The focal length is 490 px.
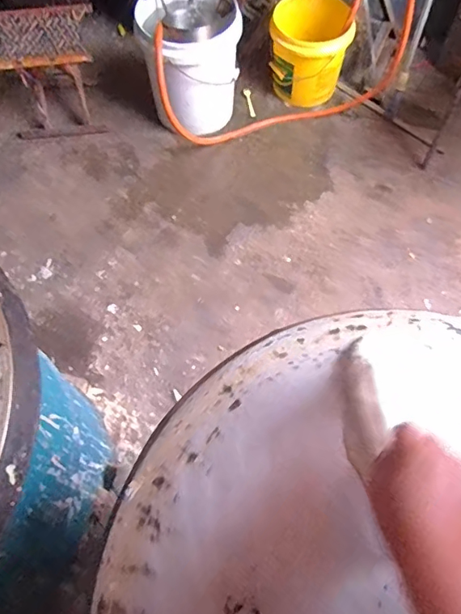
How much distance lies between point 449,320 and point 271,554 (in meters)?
0.334

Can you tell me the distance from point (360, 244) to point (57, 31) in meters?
1.170

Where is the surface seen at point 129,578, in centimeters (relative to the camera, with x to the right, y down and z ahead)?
(-9.4, 25.5, 46.9)

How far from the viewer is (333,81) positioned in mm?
1671

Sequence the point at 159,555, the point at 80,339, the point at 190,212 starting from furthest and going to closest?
the point at 190,212
the point at 80,339
the point at 159,555

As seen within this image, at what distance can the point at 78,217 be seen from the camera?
5.156ft

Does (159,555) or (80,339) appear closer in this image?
(159,555)

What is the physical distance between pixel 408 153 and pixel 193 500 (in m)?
1.564

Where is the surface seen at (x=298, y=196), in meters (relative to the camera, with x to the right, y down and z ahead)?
(0.221, -0.363, 1.599)

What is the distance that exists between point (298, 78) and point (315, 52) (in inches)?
3.71

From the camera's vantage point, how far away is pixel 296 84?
5.398ft

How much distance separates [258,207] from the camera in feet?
5.164

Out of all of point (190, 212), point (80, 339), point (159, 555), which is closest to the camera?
point (159, 555)

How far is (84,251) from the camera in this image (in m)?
1.509

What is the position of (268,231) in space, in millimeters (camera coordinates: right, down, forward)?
(118, -236, 1537)

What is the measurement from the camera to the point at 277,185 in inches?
63.58

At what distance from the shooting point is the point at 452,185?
169.8 centimetres

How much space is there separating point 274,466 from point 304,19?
58.66 inches

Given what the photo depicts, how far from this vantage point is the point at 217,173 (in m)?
1.639

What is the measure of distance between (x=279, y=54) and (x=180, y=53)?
0.362m

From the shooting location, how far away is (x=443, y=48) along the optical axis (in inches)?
68.93

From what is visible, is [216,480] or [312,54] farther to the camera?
[312,54]

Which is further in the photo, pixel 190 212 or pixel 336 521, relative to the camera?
pixel 190 212
